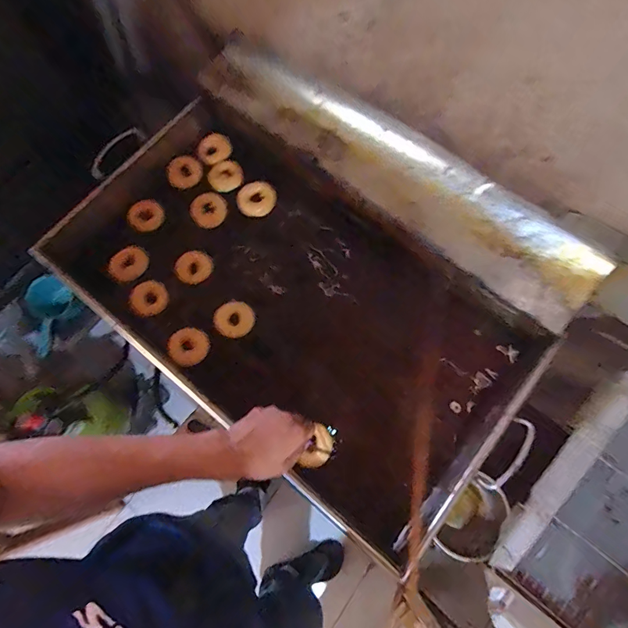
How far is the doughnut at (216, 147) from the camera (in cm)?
84.4
